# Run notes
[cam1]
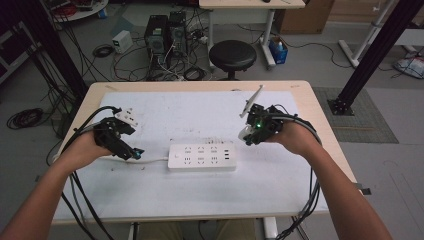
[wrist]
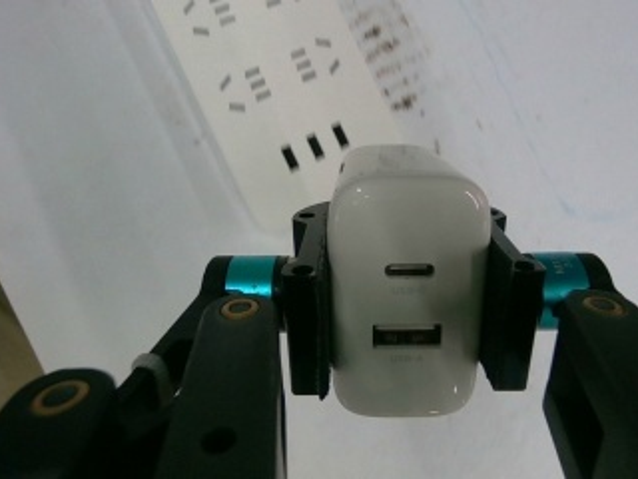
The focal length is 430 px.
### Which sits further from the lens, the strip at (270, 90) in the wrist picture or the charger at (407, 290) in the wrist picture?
Probably the strip.

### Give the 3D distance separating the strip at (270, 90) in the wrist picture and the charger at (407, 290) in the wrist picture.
It comes to 16.0 centimeters.

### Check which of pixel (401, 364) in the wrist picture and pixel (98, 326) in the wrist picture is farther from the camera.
The more distant is pixel (98, 326) in the wrist picture.

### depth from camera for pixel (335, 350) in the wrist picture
Somewhere near 9.7 centimeters.

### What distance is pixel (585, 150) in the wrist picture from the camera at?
That's 25.6 centimeters.

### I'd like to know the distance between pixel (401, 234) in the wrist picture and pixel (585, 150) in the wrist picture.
Straight line: 23.1 centimeters.

